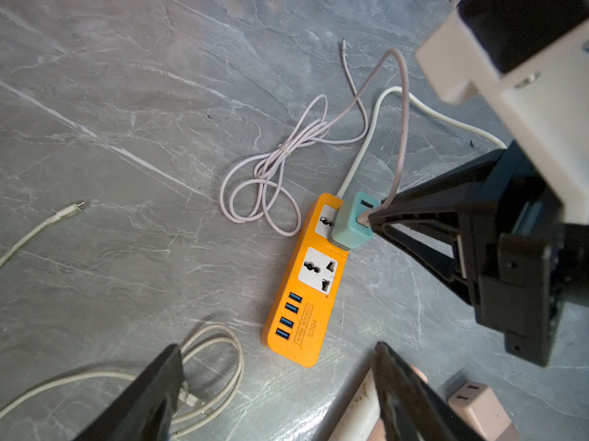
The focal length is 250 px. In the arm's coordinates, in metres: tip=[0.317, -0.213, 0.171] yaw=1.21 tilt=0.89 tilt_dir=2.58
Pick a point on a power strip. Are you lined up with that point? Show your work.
Power strip: pixel (300, 313)
Where the gripper would land, going straight down: (241, 338)
Error right in the image ≈ 0.049 m
Error up in the image ≈ 0.020 m
Image right, in the arm's axes = (cos(yaw), sin(yaw)) = (cos(1.21), sin(1.21)) = (0.353, 0.936)
Image up, in the arm's axes = (-sin(yaw), cos(yaw)) = (-0.936, 0.353)
Move = error right × image right + error up × image up = 0.049 × (0.353, 0.936) + 0.020 × (-0.936, 0.353) = (-0.001, 0.053) m
New position = tip + move = (0.317, -0.213) + (-0.001, 0.053) = (0.316, -0.160) m
Distance to move = √((-0.001)² + 0.053²) = 0.053 m
Lined up (within 0.02 m)? 0.053 ≥ 0.02, so no
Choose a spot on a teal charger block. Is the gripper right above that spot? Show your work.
Teal charger block: pixel (349, 233)
Where the gripper would land, going straight down: (241, 338)
Error right in the image ≈ 0.086 m
Error up in the image ≈ 0.082 m
Image right, in the arm's axes = (cos(yaw), sin(yaw)) = (cos(1.21), sin(1.21)) = (0.353, 0.936)
Image up, in the arm's axes = (-sin(yaw), cos(yaw)) = (-0.936, 0.353)
Move = error right × image right + error up × image up = 0.086 × (0.353, 0.936) + 0.082 × (-0.936, 0.353) = (-0.046, 0.109) m
New position = tip + move = (0.317, -0.213) + (-0.046, 0.109) = (0.271, -0.104) m
Distance to move = √((-0.046)² + 0.109²) = 0.118 m
Lined up (within 0.02 m)? 0.118 ≥ 0.02, so no
